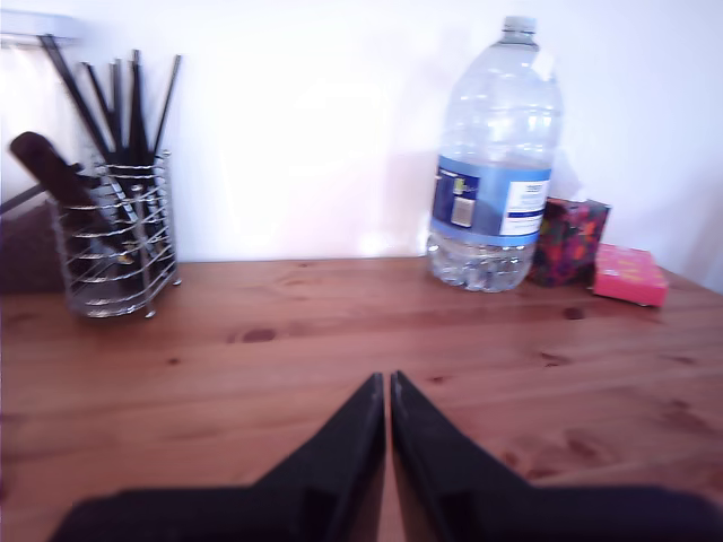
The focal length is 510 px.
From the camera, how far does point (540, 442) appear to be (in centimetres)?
42.3

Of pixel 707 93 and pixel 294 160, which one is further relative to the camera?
pixel 707 93

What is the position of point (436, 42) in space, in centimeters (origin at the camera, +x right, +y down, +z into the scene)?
(8.9, -29.1, 63.7)

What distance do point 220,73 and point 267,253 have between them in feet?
0.773

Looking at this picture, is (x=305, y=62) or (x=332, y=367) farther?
(x=305, y=62)

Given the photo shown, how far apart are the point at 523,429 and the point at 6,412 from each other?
413mm

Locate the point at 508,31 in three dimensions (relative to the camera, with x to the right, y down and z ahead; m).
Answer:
(0.157, -0.267, 0.558)

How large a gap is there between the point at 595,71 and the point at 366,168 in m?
0.344

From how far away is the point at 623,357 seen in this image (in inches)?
22.44

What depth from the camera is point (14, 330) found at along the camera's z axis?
49.5 centimetres

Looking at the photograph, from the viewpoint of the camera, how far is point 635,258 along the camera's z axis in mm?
773

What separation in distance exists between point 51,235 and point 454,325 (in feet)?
1.462

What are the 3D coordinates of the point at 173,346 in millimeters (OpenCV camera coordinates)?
(-186, 69, 498)

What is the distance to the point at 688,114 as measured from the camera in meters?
0.782

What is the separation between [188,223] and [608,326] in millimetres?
545

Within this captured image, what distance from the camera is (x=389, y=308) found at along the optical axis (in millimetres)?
622

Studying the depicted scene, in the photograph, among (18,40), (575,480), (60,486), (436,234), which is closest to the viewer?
(60,486)

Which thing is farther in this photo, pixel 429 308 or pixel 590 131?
pixel 590 131

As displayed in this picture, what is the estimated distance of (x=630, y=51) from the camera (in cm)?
70.6

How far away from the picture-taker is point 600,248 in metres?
0.797

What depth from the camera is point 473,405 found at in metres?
0.460

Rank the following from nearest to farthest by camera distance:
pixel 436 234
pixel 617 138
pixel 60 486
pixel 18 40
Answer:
1. pixel 60 486
2. pixel 18 40
3. pixel 436 234
4. pixel 617 138

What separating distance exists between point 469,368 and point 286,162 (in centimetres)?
34.5
